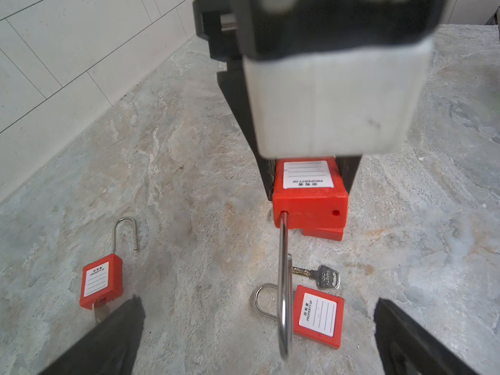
Would rotating the camera to the right push the inserted silver key at column 326, row 276 further from the centre of view?
a) yes b) no
b) no
If the inserted silver key at column 326, row 276 started tipping sideways toward the padlock at column 101, row 277, which side of the inserted silver key at column 326, row 276, left or right as the camera sees it, would need a brace?
a) left b) right
a) left
After spinning the image half a turn, is the padlock at column 101, row 277 on the right-hand side?
a) no b) yes
b) yes
